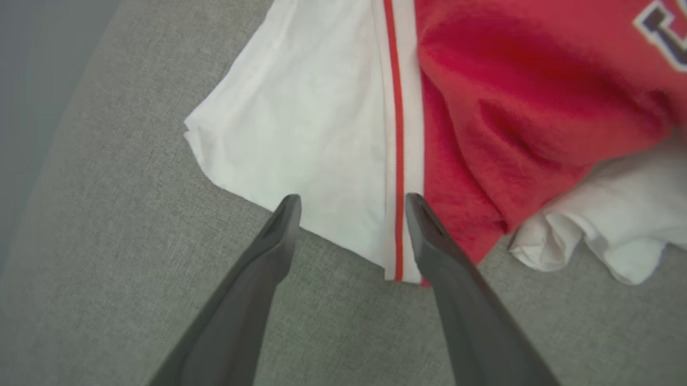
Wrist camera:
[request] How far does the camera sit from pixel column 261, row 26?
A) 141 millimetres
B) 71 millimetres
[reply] A
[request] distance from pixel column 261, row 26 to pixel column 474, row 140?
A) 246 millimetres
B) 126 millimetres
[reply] B
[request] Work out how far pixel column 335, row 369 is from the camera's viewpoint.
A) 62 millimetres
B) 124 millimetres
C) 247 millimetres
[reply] B
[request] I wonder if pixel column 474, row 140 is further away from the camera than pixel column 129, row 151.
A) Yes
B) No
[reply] B
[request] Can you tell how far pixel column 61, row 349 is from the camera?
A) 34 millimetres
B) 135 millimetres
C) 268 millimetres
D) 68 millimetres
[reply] B
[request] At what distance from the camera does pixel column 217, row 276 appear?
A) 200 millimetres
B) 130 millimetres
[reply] B
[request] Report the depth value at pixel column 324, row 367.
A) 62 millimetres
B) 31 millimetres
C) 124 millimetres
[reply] C
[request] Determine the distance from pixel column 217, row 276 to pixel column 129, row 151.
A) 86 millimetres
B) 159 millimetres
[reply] A
